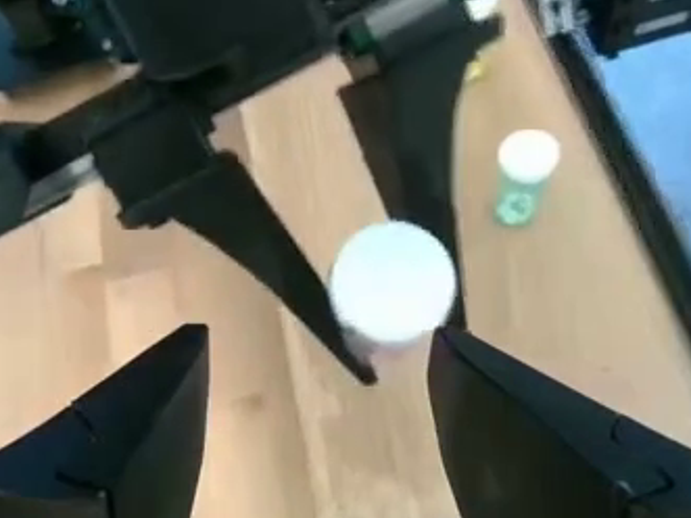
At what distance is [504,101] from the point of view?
42.4 cm

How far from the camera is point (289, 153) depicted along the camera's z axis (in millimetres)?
425

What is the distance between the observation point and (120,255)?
459 millimetres

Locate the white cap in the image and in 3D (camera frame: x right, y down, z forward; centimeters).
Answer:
(393,278), at (1.0, 0.4, 15.1)

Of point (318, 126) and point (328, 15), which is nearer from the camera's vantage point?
point (328, 15)

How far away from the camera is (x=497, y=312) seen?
0.37m

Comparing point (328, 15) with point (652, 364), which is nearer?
point (328, 15)

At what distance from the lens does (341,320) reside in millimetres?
150

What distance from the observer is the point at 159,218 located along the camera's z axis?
5.81 inches

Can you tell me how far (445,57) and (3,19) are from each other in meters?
0.50

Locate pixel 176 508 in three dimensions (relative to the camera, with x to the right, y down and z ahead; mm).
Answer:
(-21, 32, 84)

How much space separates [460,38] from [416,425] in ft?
0.79

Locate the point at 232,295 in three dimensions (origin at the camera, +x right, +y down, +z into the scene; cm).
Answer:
(-7.5, 2.4, 44.0)

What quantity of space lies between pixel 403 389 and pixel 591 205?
147 millimetres

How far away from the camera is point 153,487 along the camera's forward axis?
7.2cm

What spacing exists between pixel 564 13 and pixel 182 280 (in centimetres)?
32.6

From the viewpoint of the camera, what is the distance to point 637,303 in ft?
1.21

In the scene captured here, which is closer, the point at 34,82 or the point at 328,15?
the point at 328,15
